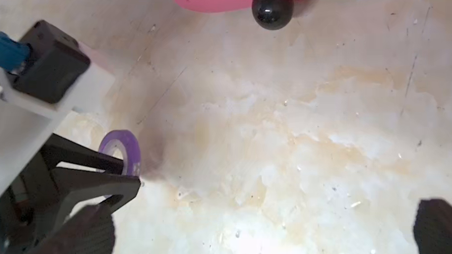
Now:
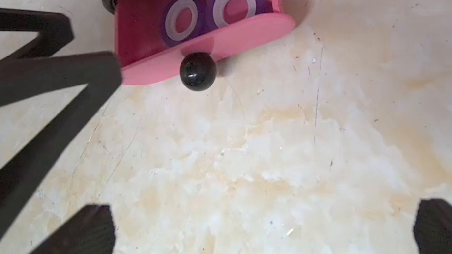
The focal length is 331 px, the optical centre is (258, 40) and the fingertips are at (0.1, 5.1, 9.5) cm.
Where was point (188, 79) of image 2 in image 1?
[261, 14]
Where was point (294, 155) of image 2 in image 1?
[373, 124]
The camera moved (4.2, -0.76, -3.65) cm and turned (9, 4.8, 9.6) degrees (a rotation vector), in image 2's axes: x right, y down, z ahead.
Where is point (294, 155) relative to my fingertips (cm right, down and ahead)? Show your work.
Same point in image 1: (373, 124)
Lens distortion: small
Corrected for the turn = (373, 124) rotated by (-9, -4.8, -9.6) degrees = (364, 160)
Disparity in x = 364 − 294 = 70 px
Pixels from centre = 364 − 258 = 106 px
Depth = (focal length × move right − pixels from centre × move ahead) ÷ disparity = (331 × 4.2 − 106 × (-3.65)) ÷ 70 = (1390.2 − (-386.9)) ÷ 70 = 1777.1 ÷ 70 = 25.4 cm
Right of the camera ≈ 2.8 cm
Down from the camera ≈ 8.2 cm
From the fingertips = (right, down, depth) − fingertips = (2.8, 8.2, 25.4) − (0.1, 5.1, 9.5) = (2.7, 3.1, 15.9) cm
Between the fingers? no
